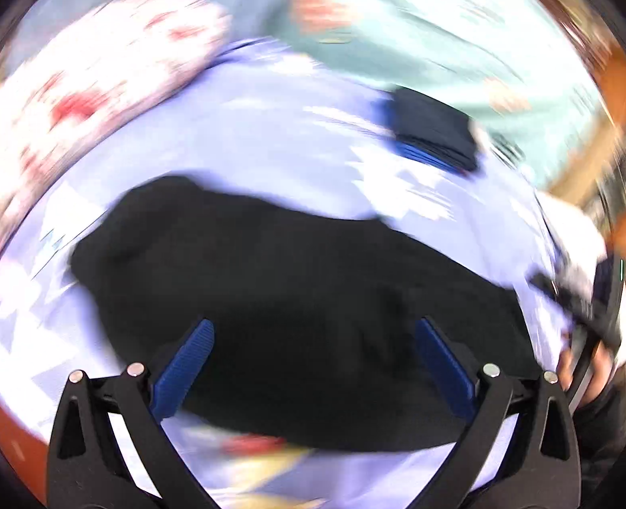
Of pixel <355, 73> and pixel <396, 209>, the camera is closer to pixel <396, 209>.
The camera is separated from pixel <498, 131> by 565 mm.
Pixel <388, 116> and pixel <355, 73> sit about 207 mm from each other.
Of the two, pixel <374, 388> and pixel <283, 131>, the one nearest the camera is pixel <374, 388>.
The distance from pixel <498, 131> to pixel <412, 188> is 573 mm.
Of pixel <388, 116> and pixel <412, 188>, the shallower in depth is pixel <412, 188>.
